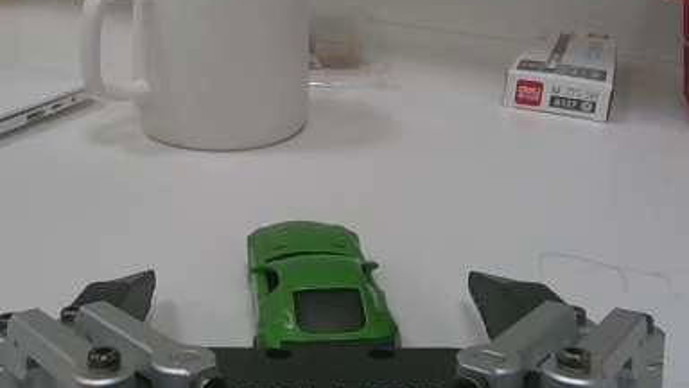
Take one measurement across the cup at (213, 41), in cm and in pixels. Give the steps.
Actual span ≈ 10.8 cm
Edges: (81, 41), (307, 41)
Apparent span = 307 - 81 = 226 px
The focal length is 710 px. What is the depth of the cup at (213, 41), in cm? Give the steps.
Depth = focal length × actual span / apparent span = 710 × 10.8 / 226 = 33.9 cm
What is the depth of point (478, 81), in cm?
46.7
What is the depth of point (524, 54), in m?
0.45
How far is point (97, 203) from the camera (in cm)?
28.6
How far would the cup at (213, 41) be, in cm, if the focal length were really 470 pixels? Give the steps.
Depth = focal length × actual span / apparent span = 470 × 10.8 / 226 = 22.5 cm
